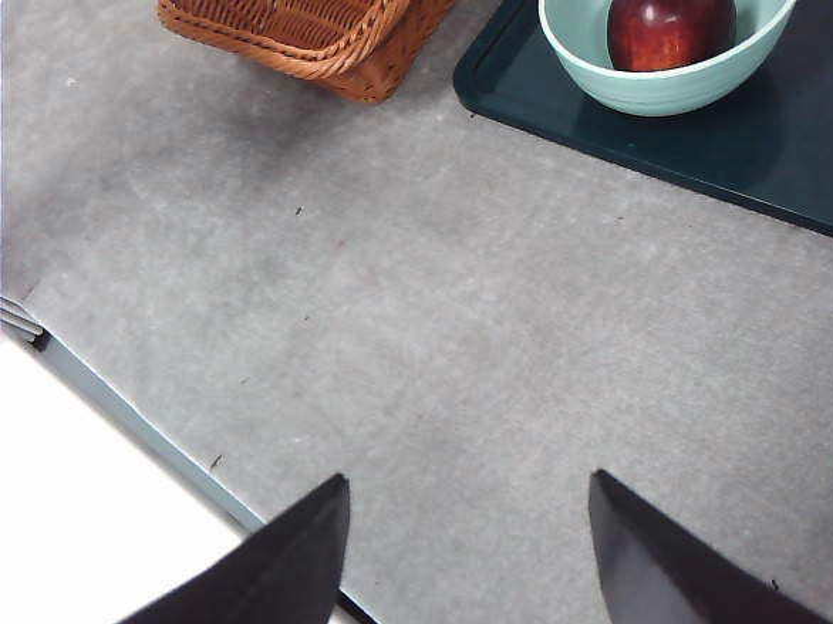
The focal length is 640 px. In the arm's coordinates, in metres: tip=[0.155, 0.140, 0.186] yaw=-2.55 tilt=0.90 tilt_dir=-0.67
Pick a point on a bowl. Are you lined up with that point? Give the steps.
Bowl: at (573, 24)
Going straight down, the gripper lands at: (611, 587)
Error right in the image ≈ 0.013 m (measured in the arm's xy plane; from this camera angle, the point appears left of the landing spot)
Error up in the image ≈ 0.269 m
Image right, in the arm's axes = (cos(yaw), sin(yaw)) = (cos(-2.55), sin(-2.55)) = (-0.830, -0.558)
Image up, in the arm's axes = (-sin(yaw), cos(yaw)) = (0.558, -0.830)
Move = error right × image right + error up × image up = 0.013 × (-0.830, -0.558) + 0.269 × (0.558, -0.830) = (0.139, -0.231) m
New position = tip + move = (0.155, 0.140) + (0.139, -0.231) = (0.294, -0.091) m
Length of the move = √(0.139² + (-0.231)²) = 0.270 m
Lined up (within 0.02 m)? 0.270 ≥ 0.02, so no
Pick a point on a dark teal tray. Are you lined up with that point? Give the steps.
Dark teal tray: at (806, 148)
Going straight down, the gripper lands at: (611, 587)
Error right in the image ≈ 0.112 m
Error up in the image ≈ 0.193 m
Image right, in the arm's axes = (cos(yaw), sin(yaw)) = (cos(-2.55), sin(-2.55)) = (-0.830, -0.558)
Image up, in the arm's axes = (-sin(yaw), cos(yaw)) = (0.558, -0.830)
Move = error right × image right + error up × image up = 0.112 × (-0.830, -0.558) + 0.193 × (0.558, -0.830) = (0.015, -0.223) m
New position = tip + move = (0.155, 0.140) + (0.015, -0.223) = (0.170, -0.083) m
Length of the move = √(0.015² + (-0.223)²) = 0.224 m
Lined up (within 0.02 m)? 0.224 ≥ 0.02, so no
